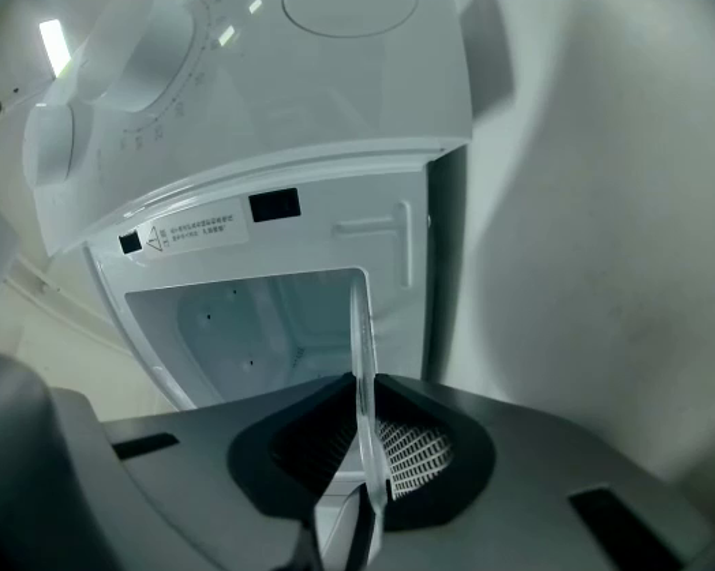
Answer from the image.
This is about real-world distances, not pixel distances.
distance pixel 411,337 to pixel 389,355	1.7 cm
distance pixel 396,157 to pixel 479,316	7.6 cm
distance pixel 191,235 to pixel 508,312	14.5 cm
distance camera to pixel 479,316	8.6 cm
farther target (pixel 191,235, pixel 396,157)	Pixel 191,235
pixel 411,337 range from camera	11.1 cm
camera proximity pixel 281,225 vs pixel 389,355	Pixel 281,225
